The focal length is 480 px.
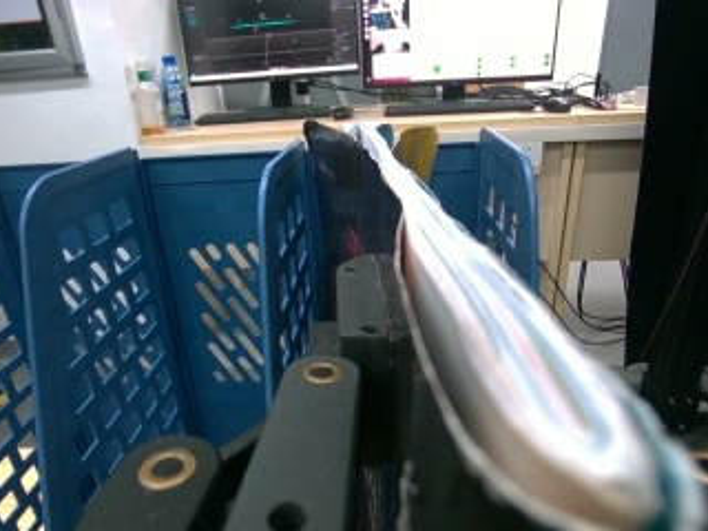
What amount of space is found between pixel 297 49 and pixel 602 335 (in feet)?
4.517

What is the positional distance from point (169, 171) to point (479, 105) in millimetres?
1343

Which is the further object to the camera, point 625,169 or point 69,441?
point 625,169

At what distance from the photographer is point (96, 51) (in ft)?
4.067

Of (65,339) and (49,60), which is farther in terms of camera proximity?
(49,60)

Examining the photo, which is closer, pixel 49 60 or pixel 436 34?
pixel 49 60

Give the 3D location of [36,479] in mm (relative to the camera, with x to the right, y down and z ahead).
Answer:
(-182, 123, 270)

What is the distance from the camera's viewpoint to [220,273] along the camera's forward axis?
0.253 m

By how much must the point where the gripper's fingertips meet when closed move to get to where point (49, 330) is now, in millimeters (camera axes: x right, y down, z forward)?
(-114, 17, 55)

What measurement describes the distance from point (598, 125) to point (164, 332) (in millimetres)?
1277

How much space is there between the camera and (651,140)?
101.2cm

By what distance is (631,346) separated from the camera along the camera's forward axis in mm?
1209

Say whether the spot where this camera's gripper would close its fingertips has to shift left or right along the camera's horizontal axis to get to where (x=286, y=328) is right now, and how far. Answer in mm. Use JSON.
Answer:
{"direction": "left", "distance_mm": 32}

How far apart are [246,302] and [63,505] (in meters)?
0.121

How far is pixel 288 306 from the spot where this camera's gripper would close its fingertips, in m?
0.079

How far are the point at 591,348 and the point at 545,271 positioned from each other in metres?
0.333

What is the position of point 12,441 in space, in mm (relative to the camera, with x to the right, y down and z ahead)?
(-182, 94, 251)

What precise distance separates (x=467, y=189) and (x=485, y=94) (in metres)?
1.565

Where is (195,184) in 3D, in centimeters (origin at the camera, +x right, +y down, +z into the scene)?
(-7.7, -4.0, 23.4)

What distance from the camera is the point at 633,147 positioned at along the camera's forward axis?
1.255m

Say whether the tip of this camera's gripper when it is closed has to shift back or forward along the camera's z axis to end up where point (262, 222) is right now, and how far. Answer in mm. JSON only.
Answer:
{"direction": "forward", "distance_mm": 39}

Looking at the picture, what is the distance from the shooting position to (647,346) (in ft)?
3.905

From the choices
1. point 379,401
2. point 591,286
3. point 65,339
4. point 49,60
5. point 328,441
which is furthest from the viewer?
point 591,286

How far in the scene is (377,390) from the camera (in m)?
0.084

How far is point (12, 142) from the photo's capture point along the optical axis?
133.6cm

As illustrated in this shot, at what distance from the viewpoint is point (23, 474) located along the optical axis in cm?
25.6

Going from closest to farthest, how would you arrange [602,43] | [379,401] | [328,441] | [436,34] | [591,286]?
[328,441] < [379,401] < [436,34] < [591,286] < [602,43]
